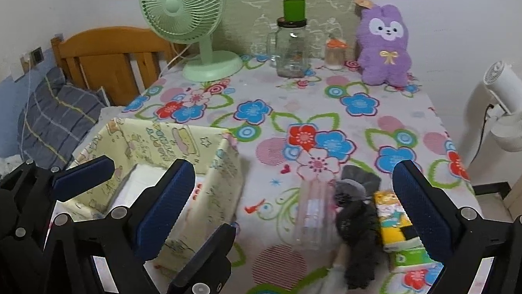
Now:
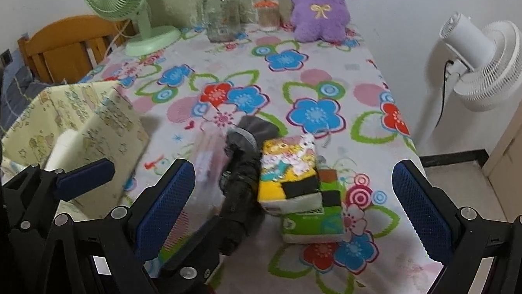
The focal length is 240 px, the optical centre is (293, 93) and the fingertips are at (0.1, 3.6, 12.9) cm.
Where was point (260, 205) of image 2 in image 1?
[382, 246]
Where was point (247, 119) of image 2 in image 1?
[352, 170]
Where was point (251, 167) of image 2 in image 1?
[375, 217]
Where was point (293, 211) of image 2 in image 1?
[404, 248]
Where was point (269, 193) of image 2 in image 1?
[391, 236]
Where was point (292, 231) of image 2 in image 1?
[403, 263]
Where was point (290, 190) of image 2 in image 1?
[408, 233]
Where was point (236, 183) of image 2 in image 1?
[369, 232]
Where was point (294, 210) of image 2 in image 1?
[406, 248]
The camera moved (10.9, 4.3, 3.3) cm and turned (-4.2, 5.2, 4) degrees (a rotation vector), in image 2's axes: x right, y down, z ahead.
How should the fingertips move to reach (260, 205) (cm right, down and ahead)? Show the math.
Match in image 1: (382, 246)
Lens distortion: too large to triangulate
Depth by eye ~ 18.1 cm
Right of the camera ~ -2.7 cm
Down from the camera ~ 9.2 cm
Offset = (right, down, depth) - fingertips = (-2.7, 9.2, 18.1) - (0.1, 3.6, 12.9) = (-2.8, 5.6, 5.2) cm
Is that point where the fingertips would close? no
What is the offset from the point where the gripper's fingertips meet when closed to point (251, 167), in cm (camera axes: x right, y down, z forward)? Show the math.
Match in image 1: (375, 217)
Lens distortion: too large to triangulate
Depth by eye ~ 19.8 cm
Right of the camera ~ -3.6 cm
Down from the camera ~ 6.4 cm
Offset = (right, down, depth) - fingertips = (-3.6, 6.4, 19.8) - (0.1, 3.6, 12.9) = (-3.7, 2.8, 6.9) cm
Is that point where the fingertips would close? no
